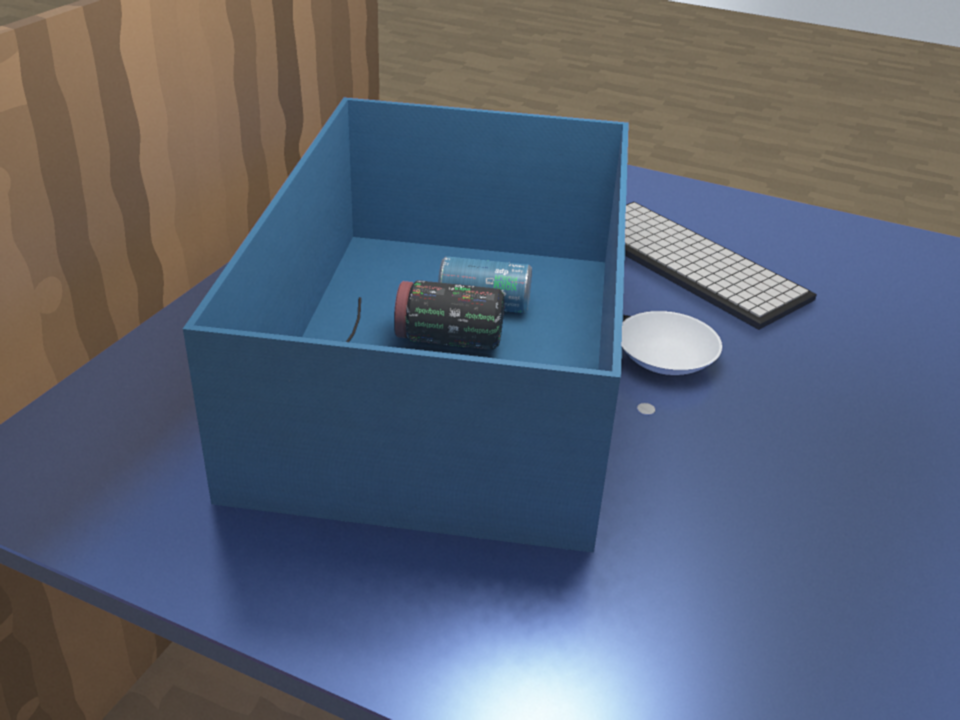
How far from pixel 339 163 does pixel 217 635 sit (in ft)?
2.342

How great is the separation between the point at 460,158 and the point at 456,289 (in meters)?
0.261

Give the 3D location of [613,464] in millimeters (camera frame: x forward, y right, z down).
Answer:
(1106, 150, 117)

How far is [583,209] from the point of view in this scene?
1430mm

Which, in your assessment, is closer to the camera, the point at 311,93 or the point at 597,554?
the point at 597,554

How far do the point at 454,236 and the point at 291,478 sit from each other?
23.54 inches

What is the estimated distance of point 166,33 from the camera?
53.14 inches

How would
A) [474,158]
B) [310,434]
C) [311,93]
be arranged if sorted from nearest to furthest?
[310,434], [474,158], [311,93]

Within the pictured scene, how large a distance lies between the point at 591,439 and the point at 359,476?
23.6 centimetres

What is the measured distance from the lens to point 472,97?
409.1 centimetres

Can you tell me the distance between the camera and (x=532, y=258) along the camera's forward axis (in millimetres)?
1475

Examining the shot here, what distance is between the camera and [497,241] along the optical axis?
147.9 centimetres

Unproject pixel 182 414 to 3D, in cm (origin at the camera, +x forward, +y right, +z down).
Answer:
(114.8, -34.7, 6.3)

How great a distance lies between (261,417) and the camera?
0.951m

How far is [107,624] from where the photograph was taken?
160.0 cm

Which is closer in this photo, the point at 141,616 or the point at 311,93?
the point at 141,616

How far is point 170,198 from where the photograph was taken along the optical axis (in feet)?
4.764
